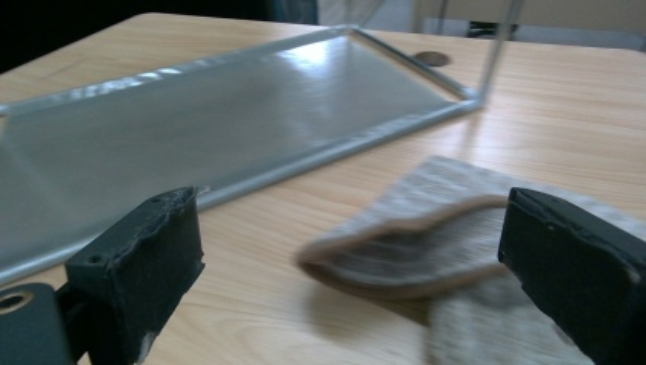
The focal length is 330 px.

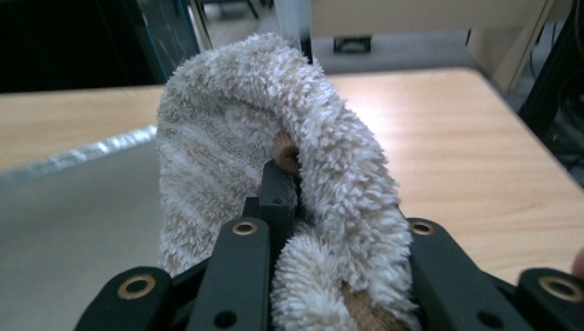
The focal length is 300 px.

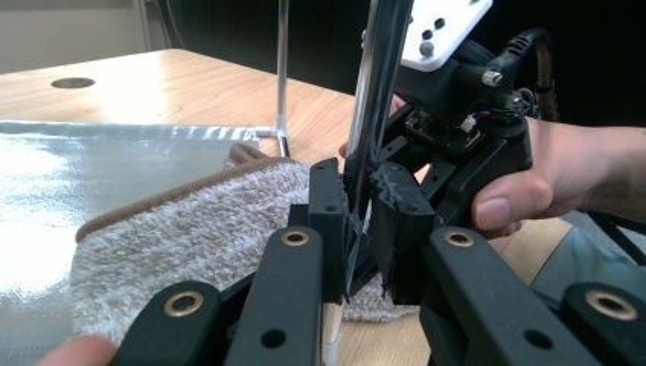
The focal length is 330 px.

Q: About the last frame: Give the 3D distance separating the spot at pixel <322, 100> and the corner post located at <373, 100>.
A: Approximately 41.9 cm
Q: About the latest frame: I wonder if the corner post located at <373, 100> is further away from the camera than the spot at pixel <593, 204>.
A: No
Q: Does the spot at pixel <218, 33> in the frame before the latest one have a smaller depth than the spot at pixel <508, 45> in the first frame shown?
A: No
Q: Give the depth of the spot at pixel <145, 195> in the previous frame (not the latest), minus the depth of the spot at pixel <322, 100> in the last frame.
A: -19.9 cm
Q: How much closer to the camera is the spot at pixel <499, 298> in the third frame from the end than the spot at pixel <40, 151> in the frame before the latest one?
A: 19.0 cm
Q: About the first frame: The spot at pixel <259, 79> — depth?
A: Approximately 40.7 cm
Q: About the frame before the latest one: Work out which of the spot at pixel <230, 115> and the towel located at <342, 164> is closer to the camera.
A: The towel located at <342, 164>
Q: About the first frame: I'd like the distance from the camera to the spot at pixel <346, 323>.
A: Approximately 18.5 cm
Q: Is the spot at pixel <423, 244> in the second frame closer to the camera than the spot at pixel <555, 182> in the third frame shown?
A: Yes
